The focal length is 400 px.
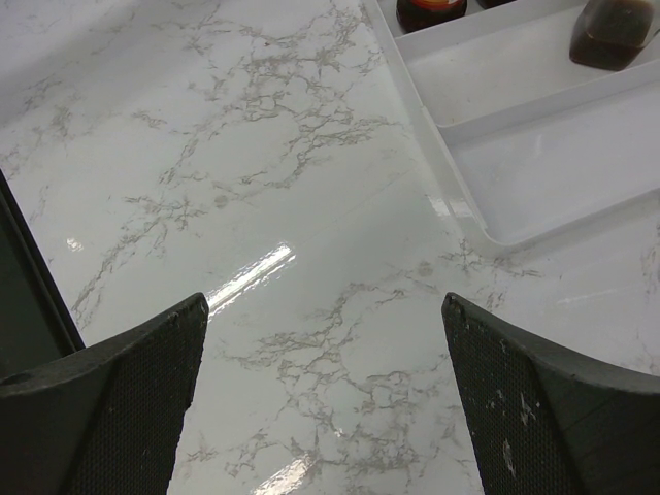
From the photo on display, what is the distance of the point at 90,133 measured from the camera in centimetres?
40.5

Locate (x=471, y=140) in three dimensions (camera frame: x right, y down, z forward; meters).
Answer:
(0.130, -0.098, 0.364)

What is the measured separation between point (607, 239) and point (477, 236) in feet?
0.389

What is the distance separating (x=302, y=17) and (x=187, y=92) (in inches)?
5.71

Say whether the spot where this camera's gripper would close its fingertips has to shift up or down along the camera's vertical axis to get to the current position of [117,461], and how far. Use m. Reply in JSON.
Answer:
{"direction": "down", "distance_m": 0.026}

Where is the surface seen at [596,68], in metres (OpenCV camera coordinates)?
(0.251, -0.168, 0.373)

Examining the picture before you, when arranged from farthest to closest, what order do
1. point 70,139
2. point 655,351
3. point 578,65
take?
point 70,139 → point 578,65 → point 655,351

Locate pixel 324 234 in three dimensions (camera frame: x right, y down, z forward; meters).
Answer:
(-0.003, -0.012, 0.358)

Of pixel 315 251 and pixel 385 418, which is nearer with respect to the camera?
pixel 385 418

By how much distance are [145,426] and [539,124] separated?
0.390m

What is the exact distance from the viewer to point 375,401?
319 mm

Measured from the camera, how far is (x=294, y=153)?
38.1 cm

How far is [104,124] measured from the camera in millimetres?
407

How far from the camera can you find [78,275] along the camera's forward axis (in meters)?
0.367

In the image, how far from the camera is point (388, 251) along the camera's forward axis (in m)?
0.350

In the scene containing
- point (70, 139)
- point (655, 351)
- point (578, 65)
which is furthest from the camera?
point (70, 139)

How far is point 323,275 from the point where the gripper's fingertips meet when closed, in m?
0.200

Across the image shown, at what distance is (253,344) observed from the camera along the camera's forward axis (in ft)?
1.110

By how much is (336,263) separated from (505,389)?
25.8cm

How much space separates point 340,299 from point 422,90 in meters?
0.213

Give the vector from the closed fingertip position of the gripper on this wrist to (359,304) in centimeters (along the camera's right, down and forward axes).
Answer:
(2.8, 2.7, 19.1)

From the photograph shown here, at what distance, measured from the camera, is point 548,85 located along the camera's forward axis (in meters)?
0.374

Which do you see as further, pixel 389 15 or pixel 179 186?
pixel 389 15

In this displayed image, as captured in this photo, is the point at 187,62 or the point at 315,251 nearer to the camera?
the point at 315,251

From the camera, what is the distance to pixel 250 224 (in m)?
0.366

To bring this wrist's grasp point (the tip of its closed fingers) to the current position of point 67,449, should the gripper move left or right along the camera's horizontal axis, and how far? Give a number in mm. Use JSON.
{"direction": "left", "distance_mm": 44}

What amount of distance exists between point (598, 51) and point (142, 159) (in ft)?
1.425
